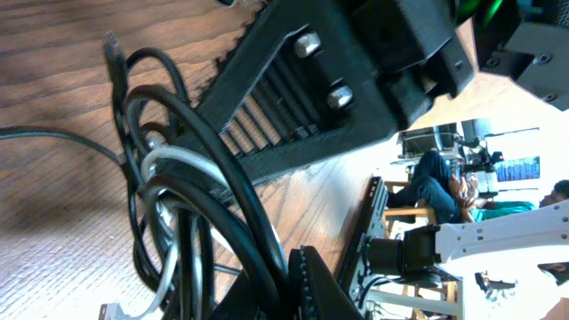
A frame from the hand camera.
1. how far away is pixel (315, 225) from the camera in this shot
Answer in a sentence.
Pixel (315, 225) is at a depth of 44.8 cm.
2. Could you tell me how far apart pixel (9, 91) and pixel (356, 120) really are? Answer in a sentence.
The direct distance between pixel (9, 91) and pixel (356, 120) works out to 21.4 cm.
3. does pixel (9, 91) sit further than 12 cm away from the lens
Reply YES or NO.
YES
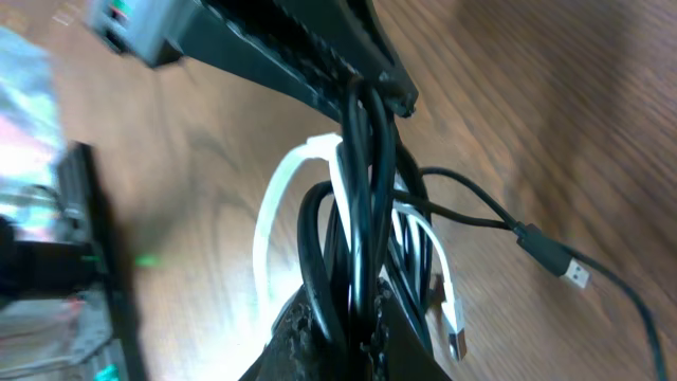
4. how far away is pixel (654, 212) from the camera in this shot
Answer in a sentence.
Pixel (654, 212) is at a depth of 21.7 cm.
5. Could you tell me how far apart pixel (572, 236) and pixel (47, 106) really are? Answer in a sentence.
The direct distance between pixel (572, 236) and pixel (47, 106) works out to 104.2 cm.
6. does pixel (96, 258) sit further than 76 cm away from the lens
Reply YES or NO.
NO
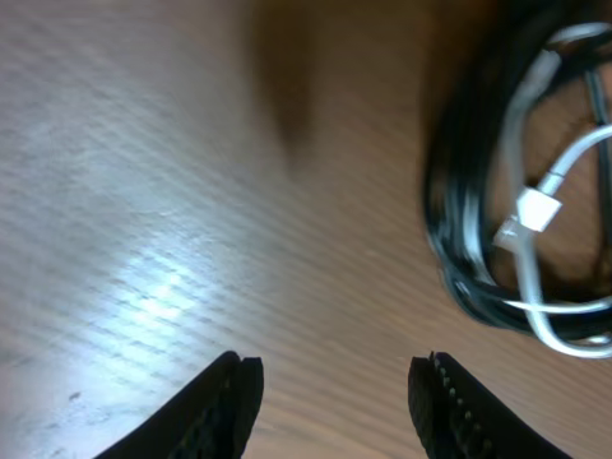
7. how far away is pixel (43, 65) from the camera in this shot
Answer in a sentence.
Pixel (43, 65) is at a depth of 11.6 cm.
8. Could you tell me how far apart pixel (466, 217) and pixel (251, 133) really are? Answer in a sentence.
The direct distance between pixel (466, 217) and pixel (251, 133) works out to 7.8 cm.
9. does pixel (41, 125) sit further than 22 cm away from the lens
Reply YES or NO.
NO
